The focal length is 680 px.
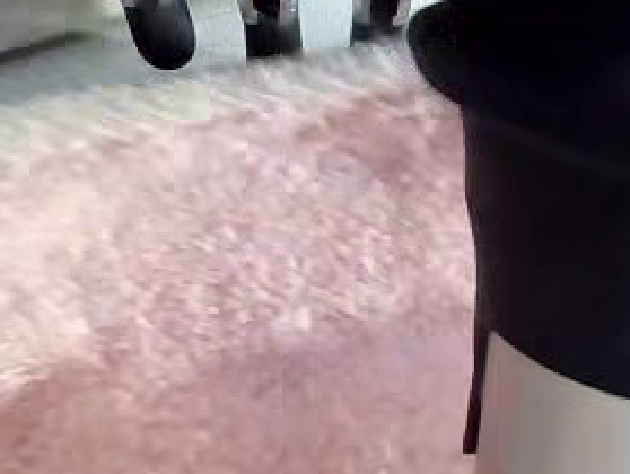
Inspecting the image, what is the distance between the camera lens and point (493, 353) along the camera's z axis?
6.8 centimetres

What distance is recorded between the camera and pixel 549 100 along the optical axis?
2.05 inches

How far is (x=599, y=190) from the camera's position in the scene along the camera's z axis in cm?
5.4

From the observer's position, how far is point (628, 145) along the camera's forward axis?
5.0cm

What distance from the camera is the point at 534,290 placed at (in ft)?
0.202

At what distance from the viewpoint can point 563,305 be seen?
0.060m

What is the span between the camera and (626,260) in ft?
0.181

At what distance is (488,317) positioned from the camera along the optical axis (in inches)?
2.66
